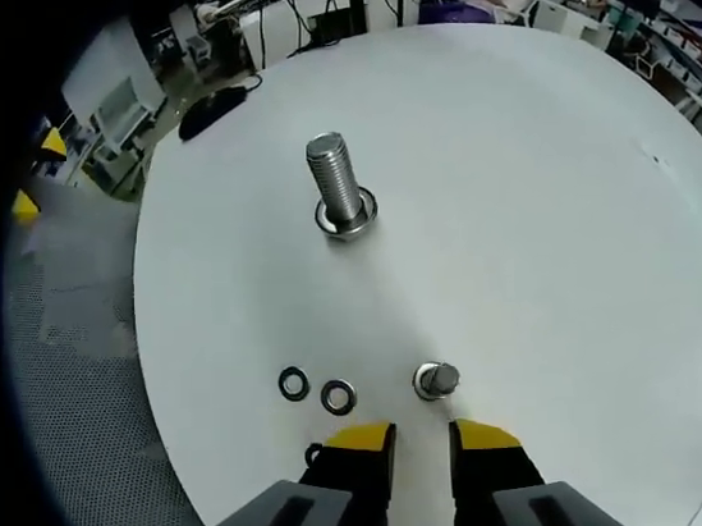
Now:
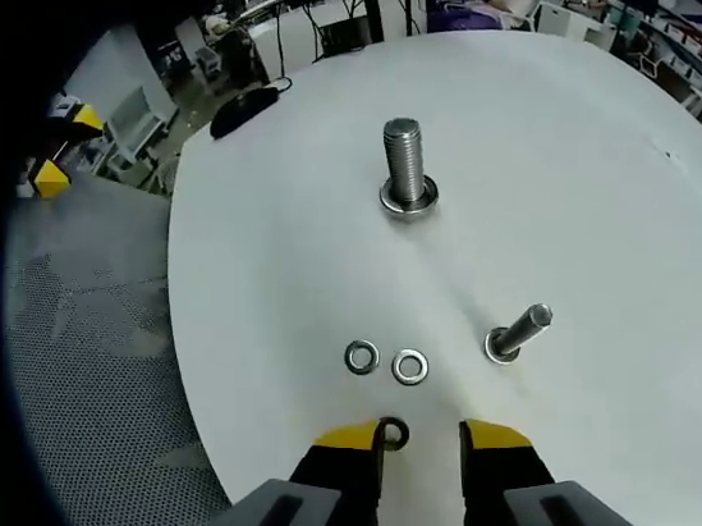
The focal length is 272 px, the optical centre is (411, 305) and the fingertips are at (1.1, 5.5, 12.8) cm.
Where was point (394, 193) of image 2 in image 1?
[329, 212]
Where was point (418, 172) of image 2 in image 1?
[351, 189]
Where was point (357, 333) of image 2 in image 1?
[291, 358]
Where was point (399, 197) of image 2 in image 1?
[335, 216]
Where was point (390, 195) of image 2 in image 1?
[326, 214]
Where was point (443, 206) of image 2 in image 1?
[385, 222]
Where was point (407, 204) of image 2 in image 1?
[344, 223]
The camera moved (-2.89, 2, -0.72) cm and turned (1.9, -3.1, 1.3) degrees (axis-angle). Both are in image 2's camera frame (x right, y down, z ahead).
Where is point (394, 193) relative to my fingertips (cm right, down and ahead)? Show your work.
Match in image 1: (329, 212)
Lens distortion: too large to triangulate
Depth by eye ≈ 15.5 cm
Right of the camera ≈ -1.1 cm
Down from the camera ≈ -6.8 cm
From the fingertips = (right, down, depth) − fingertips = (-1.1, -6.8, 15.5) − (1.1, 5.5, 12.8) = (-2.2, -12.3, 2.7) cm
Between the fingers? no
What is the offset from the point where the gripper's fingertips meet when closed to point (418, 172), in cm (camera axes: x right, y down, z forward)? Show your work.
Match in image 1: (351, 189)
Lens distortion: too large to triangulate
Depth by eye ≈ 13.7 cm
Right of the camera ≈ 0.4 cm
Down from the camera ≈ -7.3 cm
From the fingertips = (right, down, depth) − fingertips = (0.4, -7.3, 13.7) − (1.1, 5.5, 12.8) = (-0.7, -12.8, 0.9) cm
Between the fingers? no
